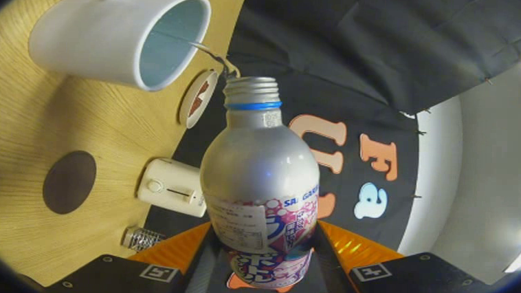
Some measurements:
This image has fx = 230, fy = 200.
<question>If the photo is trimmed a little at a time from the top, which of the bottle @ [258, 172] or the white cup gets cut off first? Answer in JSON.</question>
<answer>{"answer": "the white cup"}</answer>
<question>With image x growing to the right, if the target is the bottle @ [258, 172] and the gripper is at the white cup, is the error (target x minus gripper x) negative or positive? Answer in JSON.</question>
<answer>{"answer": "positive"}</answer>
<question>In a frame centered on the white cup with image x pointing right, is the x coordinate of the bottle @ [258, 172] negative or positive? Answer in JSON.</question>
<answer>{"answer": "positive"}</answer>
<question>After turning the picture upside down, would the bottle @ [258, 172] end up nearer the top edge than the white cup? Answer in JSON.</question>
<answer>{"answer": "yes"}</answer>
